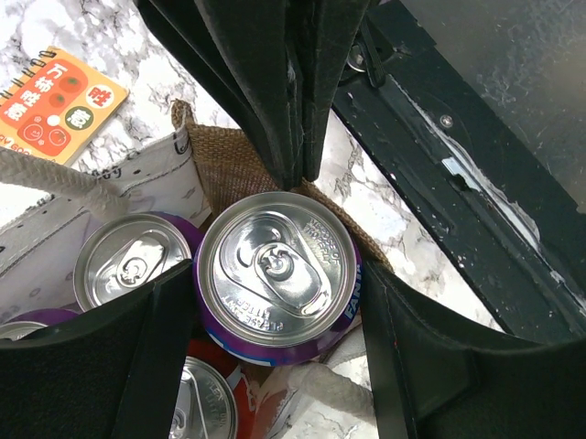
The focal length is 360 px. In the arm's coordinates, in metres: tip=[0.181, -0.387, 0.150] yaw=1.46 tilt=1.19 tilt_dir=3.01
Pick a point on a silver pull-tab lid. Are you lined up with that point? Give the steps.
Silver pull-tab lid: pixel (276, 264)
Spot straight below the gripper: (279, 268)
Offset right in the image ≈ -0.001 m
Offset up in the image ≈ -0.004 m
Image right, in the arm's axes = (cos(yaw), sin(yaw)) = (cos(1.46), sin(1.46)) = (0.111, 0.994)
Image up, in the arm's axes = (-sin(yaw), cos(yaw)) = (-0.994, 0.111)
Move = offset right * image right + offset up * image up = -0.001 * (0.111, 0.994) + (-0.004) * (-0.994, 0.111) = (0.004, -0.001) m
New position = tip + move = (0.181, -0.387) + (0.004, -0.001) = (0.185, -0.388) m
Length of the move = sqrt(0.004^2 + (-0.001)^2) = 0.004 m
Lined up (within 0.02 m)? 0.004 < 0.02, so yes
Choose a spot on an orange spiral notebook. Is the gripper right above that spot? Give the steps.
Orange spiral notebook: pixel (59, 101)
Spot straight below the gripper: (279, 268)
Offset right in the image ≈ -0.185 m
Offset up in the image ≈ 0.165 m
Image right, in the arm's axes = (cos(yaw), sin(yaw)) = (cos(1.46), sin(1.46)) = (0.111, 0.994)
Image up, in the arm's axes = (-sin(yaw), cos(yaw)) = (-0.994, 0.111)
Move = offset right * image right + offset up * image up = -0.185 * (0.111, 0.994) + 0.165 * (-0.994, 0.111) = (-0.185, -0.166) m
New position = tip + move = (0.181, -0.387) + (-0.185, -0.166) = (-0.004, -0.553) m
Length of the move = sqrt((-0.185)^2 + (-0.166)^2) = 0.249 m
Lined up (within 0.02 m)? 0.249 >= 0.02, so no
